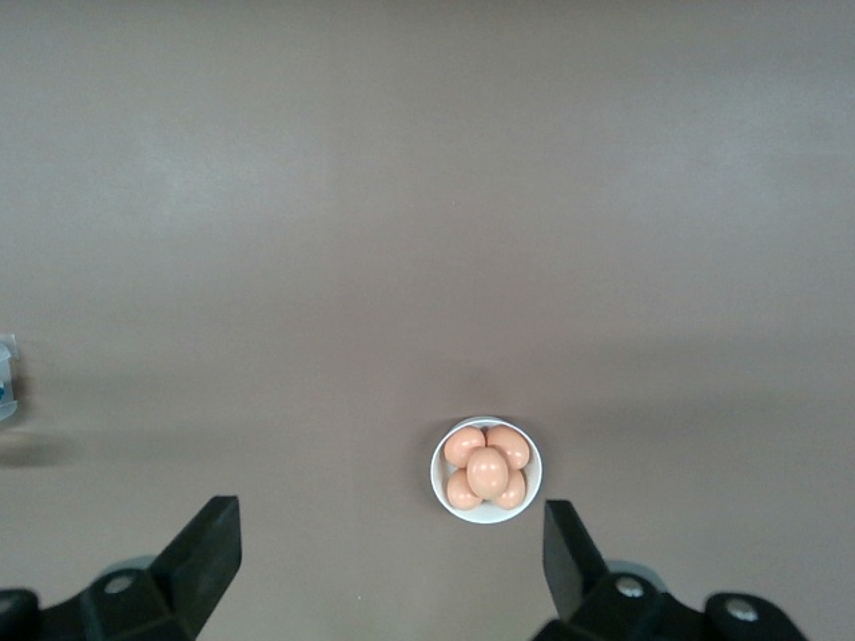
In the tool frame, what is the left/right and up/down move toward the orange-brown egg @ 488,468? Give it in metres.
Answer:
0.072 metres right, then 0.127 metres down
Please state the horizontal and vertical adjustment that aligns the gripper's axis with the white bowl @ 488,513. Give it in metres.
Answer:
0.077 metres right, then 0.193 metres down
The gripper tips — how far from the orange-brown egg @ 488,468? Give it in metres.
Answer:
0.372 metres
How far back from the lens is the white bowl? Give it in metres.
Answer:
0.561 metres
